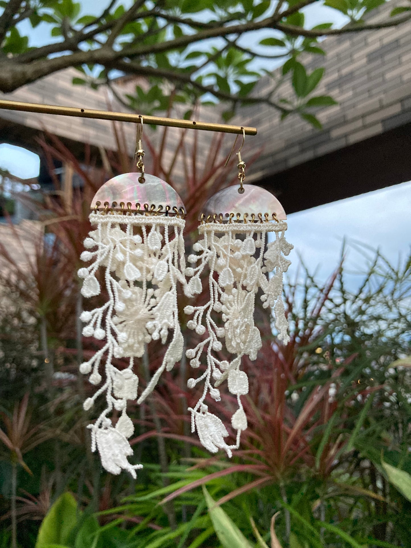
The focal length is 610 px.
<question>Quick one: the dangle earring at pixel <132, 294> or the gold ear wire hook at pixel <140, 150>, which is bigger? Tell me briefly.</question>
<answer>Probably the dangle earring.</answer>
<question>What's the actual width across the dangle earring at pixel <132, 294> in mm? Tell me briefly.</question>
<answer>29 millimetres, roughly.</answer>
<question>Calculate the distance from the dangle earring at pixel <132, 294> to the gold ear wire hook at pixel <140, 150>. I need it in mm. Tell me briefly.</question>
<answer>Close to 45 millimetres.</answer>
<question>Depth to the gold ear wire hook at pixel <140, 150>, please. I need it in mm. Answer in a sentence.</question>
<answer>That's 192 millimetres.</answer>
